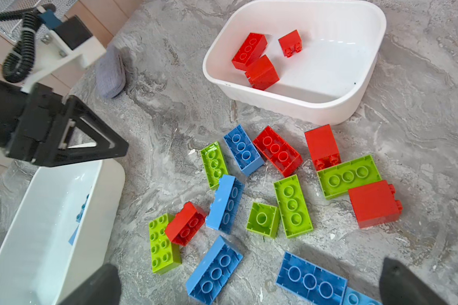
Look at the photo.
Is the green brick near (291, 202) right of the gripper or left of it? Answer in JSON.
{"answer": "right"}
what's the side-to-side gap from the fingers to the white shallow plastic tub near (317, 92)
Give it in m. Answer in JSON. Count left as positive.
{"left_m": -0.108}
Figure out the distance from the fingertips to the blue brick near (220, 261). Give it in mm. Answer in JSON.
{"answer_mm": 228}
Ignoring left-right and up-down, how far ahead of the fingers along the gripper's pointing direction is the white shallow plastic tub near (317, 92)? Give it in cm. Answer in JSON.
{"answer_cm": 30.1}
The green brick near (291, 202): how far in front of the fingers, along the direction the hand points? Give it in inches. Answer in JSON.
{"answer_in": 7.2}
